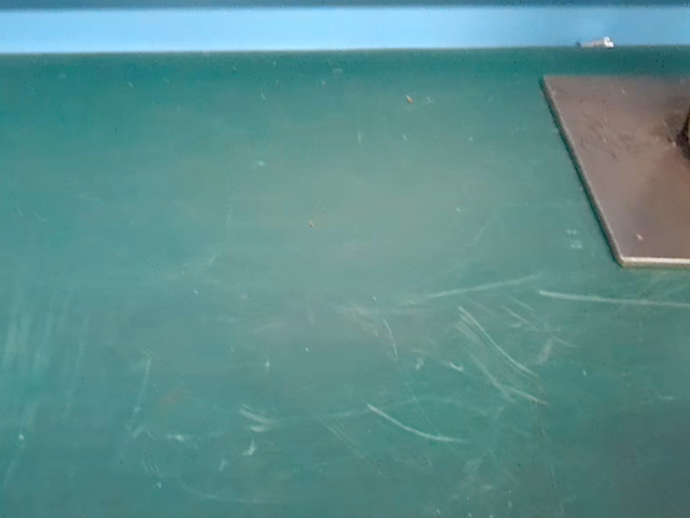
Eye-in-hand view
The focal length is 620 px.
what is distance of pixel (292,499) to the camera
0.183 m
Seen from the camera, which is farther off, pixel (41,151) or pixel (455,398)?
Pixel (41,151)
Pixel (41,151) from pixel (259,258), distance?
0.132 m
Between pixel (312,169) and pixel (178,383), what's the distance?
0.123 m
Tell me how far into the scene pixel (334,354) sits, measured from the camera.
0.220 m
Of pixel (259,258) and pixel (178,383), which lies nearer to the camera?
Pixel (178,383)
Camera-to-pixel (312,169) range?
0.291 m
